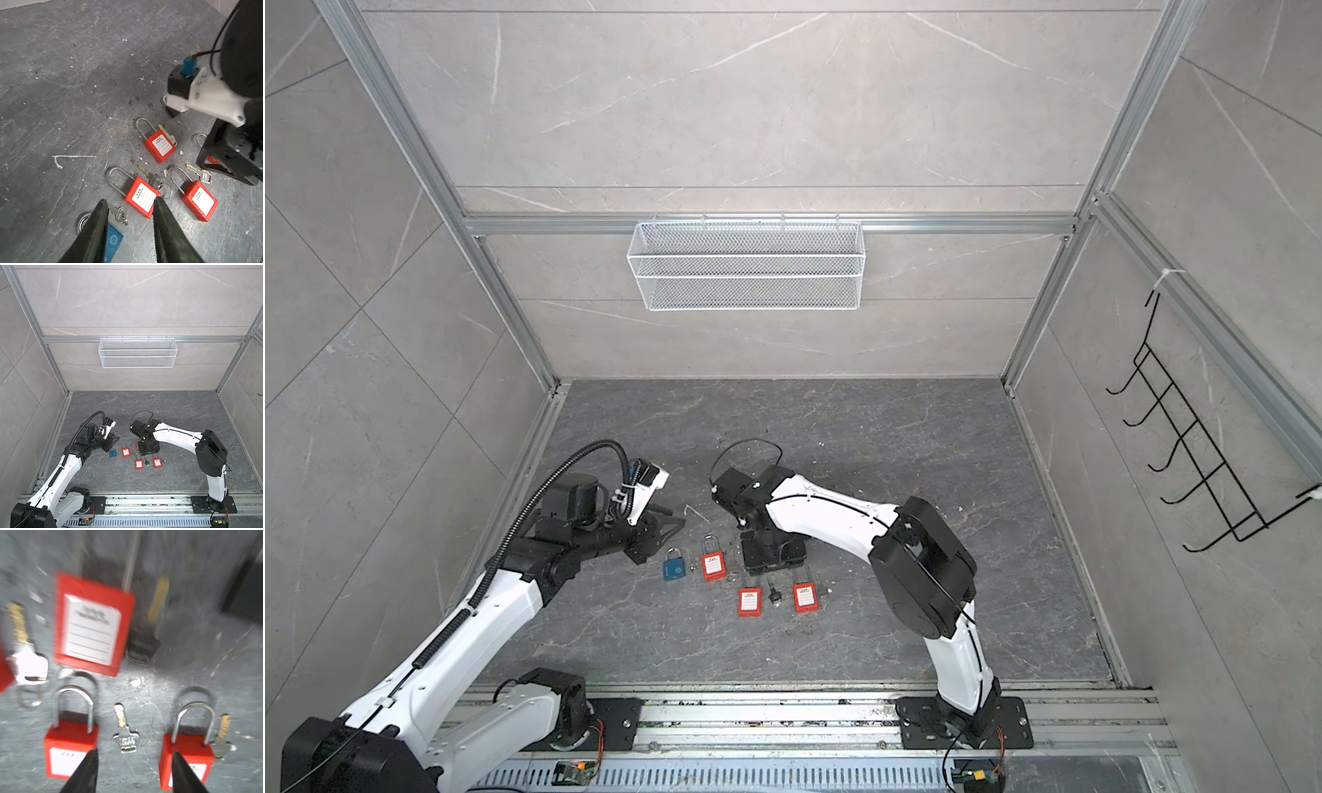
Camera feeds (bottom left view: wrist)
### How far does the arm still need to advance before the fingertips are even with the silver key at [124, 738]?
about 4.1 cm

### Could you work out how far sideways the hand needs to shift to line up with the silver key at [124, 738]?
left by 0.7 cm

